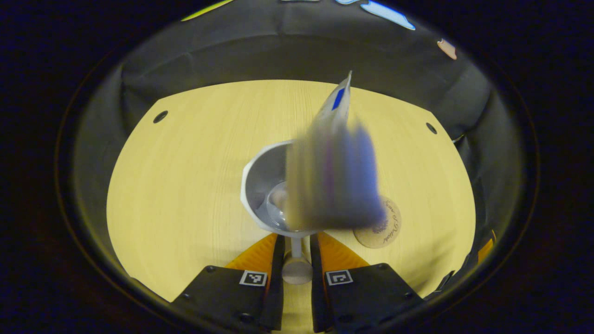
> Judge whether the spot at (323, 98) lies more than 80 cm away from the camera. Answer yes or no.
no
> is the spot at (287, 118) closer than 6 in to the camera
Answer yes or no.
no
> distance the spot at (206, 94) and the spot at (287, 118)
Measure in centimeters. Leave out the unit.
31
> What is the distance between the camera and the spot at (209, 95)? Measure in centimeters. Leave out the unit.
34
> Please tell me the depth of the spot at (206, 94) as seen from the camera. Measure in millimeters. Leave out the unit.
350
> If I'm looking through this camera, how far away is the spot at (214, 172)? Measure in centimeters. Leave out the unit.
21
